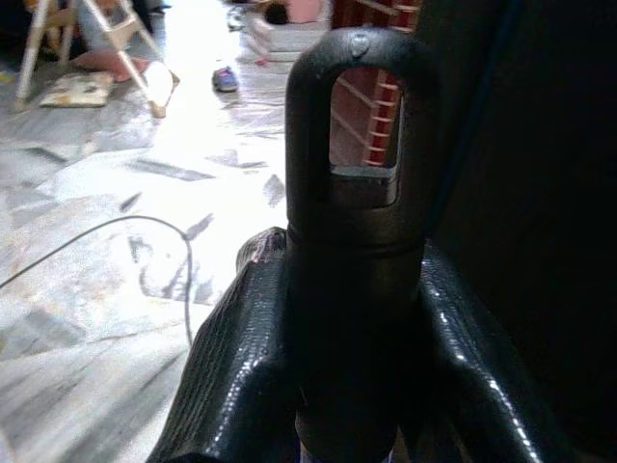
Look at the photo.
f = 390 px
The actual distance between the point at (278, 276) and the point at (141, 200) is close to 138.9 cm.
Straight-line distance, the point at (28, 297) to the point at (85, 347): 23.7 cm.
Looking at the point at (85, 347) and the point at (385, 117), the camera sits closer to the point at (385, 117).
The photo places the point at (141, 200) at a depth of 133.6 cm.
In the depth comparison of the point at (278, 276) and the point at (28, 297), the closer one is the point at (278, 276).
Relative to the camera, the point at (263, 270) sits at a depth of 7.0 cm.
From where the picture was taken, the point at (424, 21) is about 39.9 cm away.
